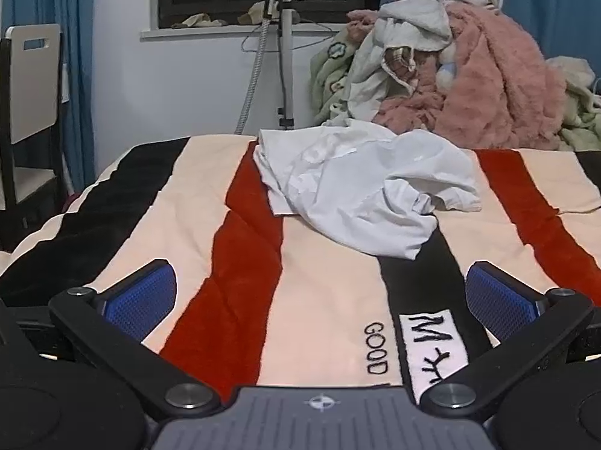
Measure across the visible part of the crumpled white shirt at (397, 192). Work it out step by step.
Physical size ~ 32.1 cm
Opposite edges: (259, 172), (480, 205)
Size in the image = sqrt((480 - 259)**2 + (205 - 172)**2) = 223 px
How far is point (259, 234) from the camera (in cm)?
51.9
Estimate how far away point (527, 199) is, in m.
0.628
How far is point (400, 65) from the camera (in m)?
1.332
